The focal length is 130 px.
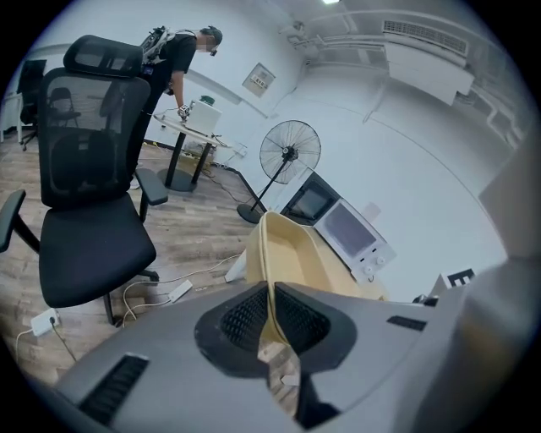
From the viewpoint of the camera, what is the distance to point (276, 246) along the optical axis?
20.0 centimetres

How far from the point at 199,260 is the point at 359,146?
231.0 cm

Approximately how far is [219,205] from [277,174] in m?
0.91

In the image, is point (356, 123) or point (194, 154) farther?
point (194, 154)

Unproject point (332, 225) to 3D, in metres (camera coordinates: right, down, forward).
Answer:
(0.378, 0.048, 0.723)

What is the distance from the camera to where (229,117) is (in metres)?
2.23

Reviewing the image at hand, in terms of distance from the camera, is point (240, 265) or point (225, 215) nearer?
point (240, 265)

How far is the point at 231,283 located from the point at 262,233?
3.526 ft

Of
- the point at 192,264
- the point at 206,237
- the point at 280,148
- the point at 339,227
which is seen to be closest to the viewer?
the point at 339,227

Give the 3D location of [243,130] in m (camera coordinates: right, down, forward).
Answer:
(-0.594, -1.998, 2.578)

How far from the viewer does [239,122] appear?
2.41 m

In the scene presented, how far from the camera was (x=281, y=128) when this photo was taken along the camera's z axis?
148.3 centimetres

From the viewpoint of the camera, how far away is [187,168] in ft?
6.19

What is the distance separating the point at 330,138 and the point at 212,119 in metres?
1.66

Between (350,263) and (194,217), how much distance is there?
1.47m

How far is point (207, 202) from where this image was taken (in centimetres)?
161.1

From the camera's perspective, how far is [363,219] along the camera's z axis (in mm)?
605

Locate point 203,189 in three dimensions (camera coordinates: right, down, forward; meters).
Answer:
(-0.989, -0.412, 1.758)

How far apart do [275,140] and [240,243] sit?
1399 millimetres

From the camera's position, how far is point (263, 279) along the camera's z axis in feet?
0.38

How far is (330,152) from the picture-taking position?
1.66 metres

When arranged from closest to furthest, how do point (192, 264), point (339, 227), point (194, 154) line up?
point (339, 227) < point (192, 264) < point (194, 154)
